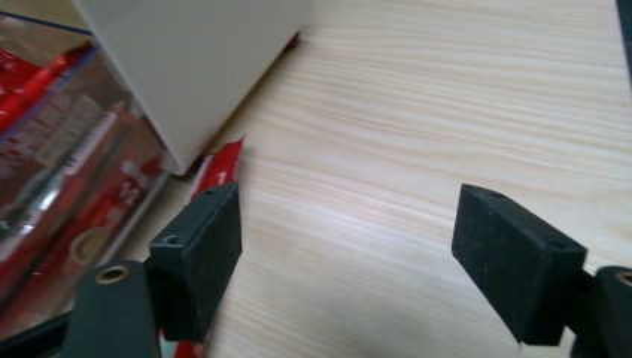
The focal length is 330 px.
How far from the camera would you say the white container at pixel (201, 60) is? 13.7 centimetres
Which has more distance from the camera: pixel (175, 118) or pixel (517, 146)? Pixel (517, 146)
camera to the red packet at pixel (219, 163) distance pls 15.9 centimetres
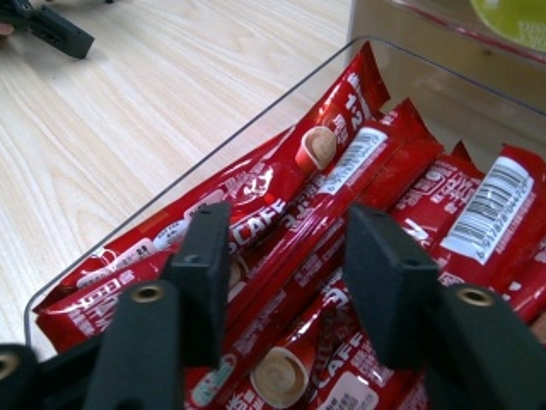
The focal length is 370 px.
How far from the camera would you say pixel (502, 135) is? 13.3 centimetres
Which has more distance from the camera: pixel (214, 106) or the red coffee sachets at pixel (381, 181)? Pixel (214, 106)
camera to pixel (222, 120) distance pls 24.6 centimetres
